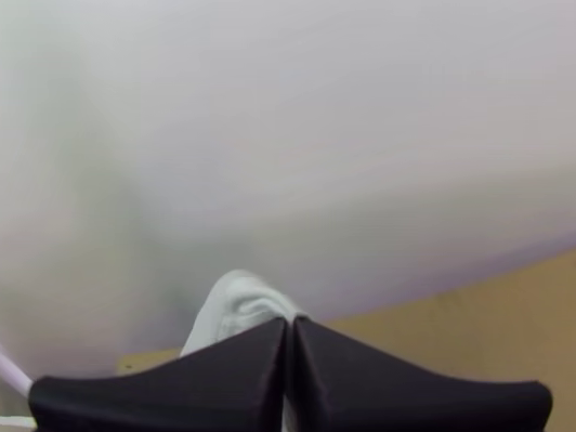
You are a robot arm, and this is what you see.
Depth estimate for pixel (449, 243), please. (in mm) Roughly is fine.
642 mm

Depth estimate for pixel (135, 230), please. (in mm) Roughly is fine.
533 mm

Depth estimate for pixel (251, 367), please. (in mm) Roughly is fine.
63 mm

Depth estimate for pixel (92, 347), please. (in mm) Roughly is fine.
662 mm

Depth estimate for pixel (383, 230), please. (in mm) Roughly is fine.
604 mm

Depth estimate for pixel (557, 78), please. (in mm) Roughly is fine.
464 mm

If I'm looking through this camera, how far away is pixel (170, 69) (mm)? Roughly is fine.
409 mm

